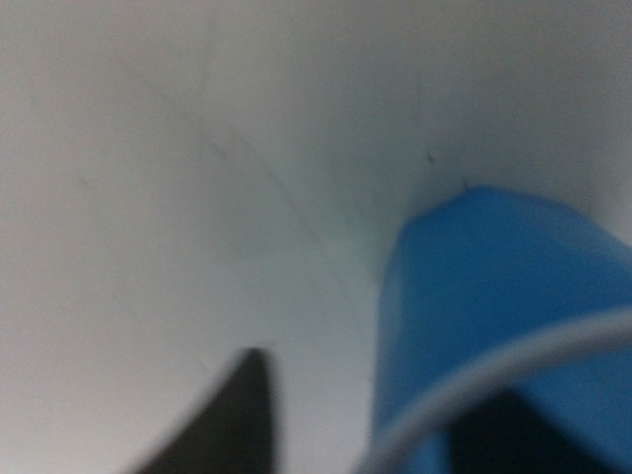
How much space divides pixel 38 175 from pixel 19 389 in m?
0.06

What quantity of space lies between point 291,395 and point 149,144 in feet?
0.24

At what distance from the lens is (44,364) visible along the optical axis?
0.516ft

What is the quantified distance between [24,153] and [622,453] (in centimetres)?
15.4

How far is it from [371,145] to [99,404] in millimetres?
100

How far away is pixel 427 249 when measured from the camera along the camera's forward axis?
135mm

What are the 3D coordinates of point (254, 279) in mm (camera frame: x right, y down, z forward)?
(-15, 10, 146)

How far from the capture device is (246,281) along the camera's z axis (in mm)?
146

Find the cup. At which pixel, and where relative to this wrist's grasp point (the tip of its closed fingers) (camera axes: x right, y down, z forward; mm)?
(539, 290), offset (39, -18, 10)

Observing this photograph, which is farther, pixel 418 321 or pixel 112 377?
pixel 112 377

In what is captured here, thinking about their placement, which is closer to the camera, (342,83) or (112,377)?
(342,83)

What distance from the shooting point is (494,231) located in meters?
0.13

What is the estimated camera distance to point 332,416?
16.1 cm

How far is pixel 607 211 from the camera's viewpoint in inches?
5.32

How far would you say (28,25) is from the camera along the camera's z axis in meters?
0.12

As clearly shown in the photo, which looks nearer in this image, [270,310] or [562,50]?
[562,50]

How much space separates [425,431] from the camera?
0.391ft

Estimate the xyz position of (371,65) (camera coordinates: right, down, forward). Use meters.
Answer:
(0.012, -0.036, 0.125)
